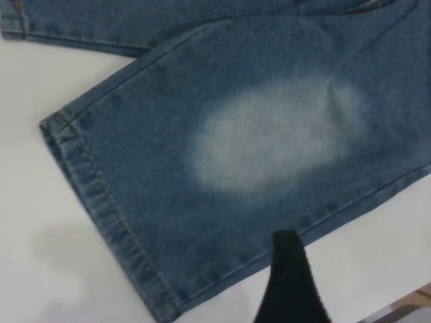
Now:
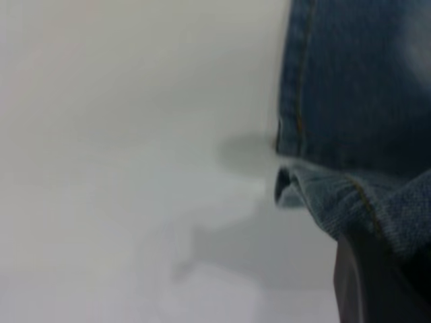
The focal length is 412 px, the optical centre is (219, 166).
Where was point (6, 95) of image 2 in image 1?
out of view
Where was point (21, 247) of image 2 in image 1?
out of view
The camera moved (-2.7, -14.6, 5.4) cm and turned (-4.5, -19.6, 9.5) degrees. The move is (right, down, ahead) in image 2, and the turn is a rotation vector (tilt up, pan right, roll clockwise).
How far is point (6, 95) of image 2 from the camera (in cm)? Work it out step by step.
In image 1: out of view, so can't triangulate
Depth ≈ 29.9 cm
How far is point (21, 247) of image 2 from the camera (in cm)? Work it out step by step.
In image 1: out of view, so can't triangulate
Depth ≈ 27.2 cm
